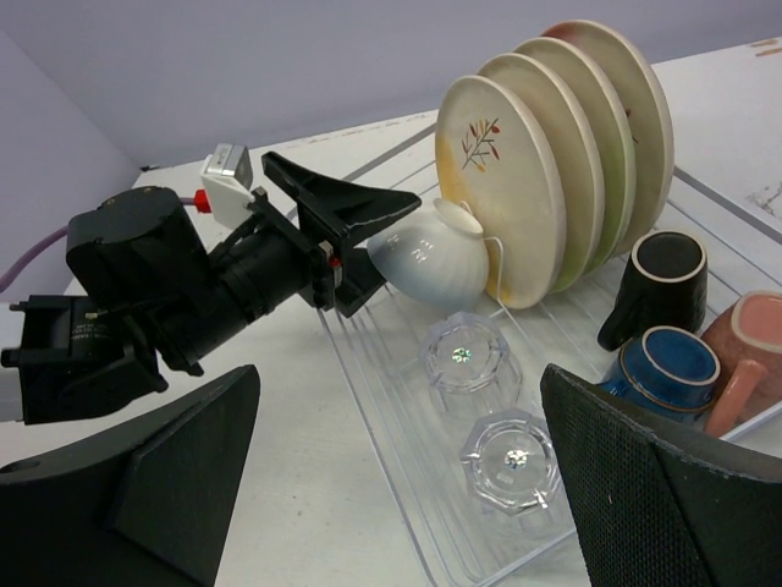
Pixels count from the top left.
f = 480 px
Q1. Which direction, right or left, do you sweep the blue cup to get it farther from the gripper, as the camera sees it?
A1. Right

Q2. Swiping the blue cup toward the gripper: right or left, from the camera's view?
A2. Left

